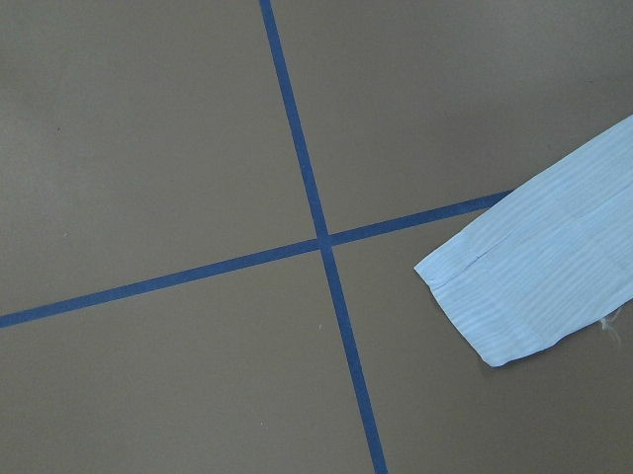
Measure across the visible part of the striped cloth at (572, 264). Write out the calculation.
True size ≈ 12.2 cm
Edges: (520, 187), (606, 315)
Size in pixels = √((606 - 520)² + (315 - 187)²) = 154 px
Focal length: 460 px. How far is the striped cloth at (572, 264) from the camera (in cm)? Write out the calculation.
Depth = focal length · true size / size in pixels = 460 · 12.2 / 154 = 36.4 cm
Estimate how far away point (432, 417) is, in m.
0.36
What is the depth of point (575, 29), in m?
0.40
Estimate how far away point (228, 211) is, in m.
0.40
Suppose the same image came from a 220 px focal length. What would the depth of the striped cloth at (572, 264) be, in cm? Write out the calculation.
Depth = focal length · true size / size in pixels = 220 · 12.2 / 154 = 17.4 cm
